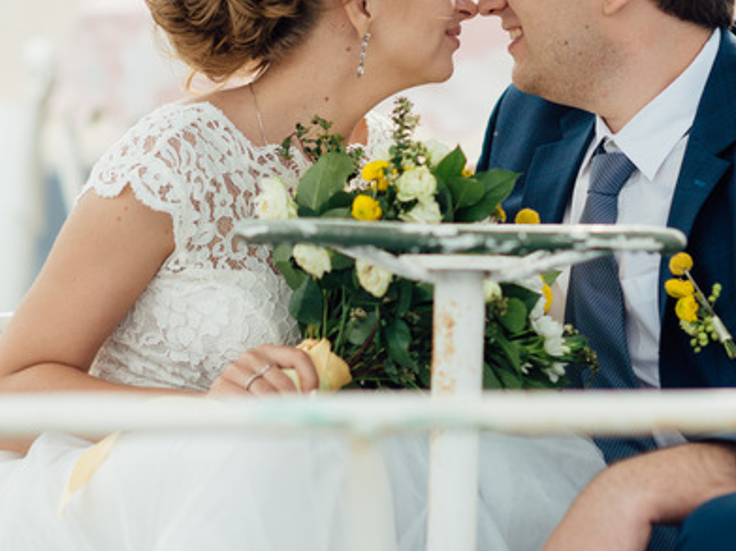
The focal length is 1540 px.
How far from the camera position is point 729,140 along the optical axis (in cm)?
257

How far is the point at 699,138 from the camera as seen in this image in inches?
102

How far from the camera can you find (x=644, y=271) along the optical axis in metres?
2.63

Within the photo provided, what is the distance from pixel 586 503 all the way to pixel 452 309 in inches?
20.4

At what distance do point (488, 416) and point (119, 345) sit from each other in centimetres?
158

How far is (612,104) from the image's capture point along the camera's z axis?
9.45ft

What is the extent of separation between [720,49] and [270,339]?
0.97 m

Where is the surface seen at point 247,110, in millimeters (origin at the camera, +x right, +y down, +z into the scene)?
(-235, -323, 2997)

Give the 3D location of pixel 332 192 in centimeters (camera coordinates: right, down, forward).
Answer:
(-5, -12, 225)

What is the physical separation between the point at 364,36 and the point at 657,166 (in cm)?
66

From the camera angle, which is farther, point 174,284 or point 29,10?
point 29,10

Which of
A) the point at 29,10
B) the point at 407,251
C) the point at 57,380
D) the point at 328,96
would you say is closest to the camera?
the point at 407,251

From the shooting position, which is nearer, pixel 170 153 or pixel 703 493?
pixel 703 493

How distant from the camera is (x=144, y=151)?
2.74 metres

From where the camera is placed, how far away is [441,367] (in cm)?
173

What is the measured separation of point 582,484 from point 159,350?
33.3 inches

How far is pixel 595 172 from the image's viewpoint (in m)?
2.79

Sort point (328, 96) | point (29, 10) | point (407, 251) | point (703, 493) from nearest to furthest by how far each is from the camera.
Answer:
point (407, 251), point (703, 493), point (328, 96), point (29, 10)

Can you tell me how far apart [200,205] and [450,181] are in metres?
0.60

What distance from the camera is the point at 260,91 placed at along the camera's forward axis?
3036 millimetres

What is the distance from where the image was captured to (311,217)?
2252 mm

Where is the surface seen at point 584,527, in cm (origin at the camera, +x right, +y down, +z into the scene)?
(29, 34, 207)

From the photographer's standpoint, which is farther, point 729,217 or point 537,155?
point 537,155
